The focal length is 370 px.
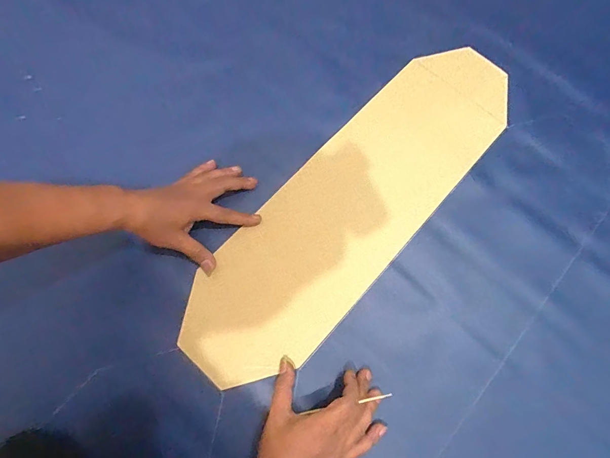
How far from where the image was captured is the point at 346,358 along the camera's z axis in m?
0.46

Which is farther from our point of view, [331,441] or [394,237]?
[394,237]

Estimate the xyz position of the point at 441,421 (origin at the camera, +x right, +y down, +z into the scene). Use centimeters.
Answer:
(16.2, 22.9, 43.5)

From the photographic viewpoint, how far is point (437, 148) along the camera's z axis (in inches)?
21.37

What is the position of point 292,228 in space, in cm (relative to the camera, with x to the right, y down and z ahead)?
(-1.8, 0.0, 50.6)

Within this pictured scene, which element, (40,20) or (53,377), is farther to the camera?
(40,20)

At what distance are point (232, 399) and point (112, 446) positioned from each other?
0.14 metres

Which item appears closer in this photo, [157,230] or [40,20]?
[157,230]

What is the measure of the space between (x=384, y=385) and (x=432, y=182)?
0.933 ft

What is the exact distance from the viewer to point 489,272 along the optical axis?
0.49m

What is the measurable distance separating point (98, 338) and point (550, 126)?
696mm

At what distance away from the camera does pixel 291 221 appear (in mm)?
508

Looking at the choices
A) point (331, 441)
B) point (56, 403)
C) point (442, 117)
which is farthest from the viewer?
point (442, 117)

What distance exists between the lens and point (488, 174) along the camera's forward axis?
0.52 meters

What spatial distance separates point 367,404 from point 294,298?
15.1 cm

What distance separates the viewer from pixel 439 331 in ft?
1.58

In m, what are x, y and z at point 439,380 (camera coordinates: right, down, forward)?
(0.168, 0.189, 0.457)

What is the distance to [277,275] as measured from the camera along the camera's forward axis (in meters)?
0.49

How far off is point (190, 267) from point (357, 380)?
0.831 feet

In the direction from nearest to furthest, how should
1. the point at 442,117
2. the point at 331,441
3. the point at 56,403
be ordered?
1. the point at 331,441
2. the point at 56,403
3. the point at 442,117

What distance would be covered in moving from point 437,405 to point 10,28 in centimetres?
83.7

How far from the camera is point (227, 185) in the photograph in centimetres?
49.9

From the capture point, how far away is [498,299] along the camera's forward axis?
0.48 m
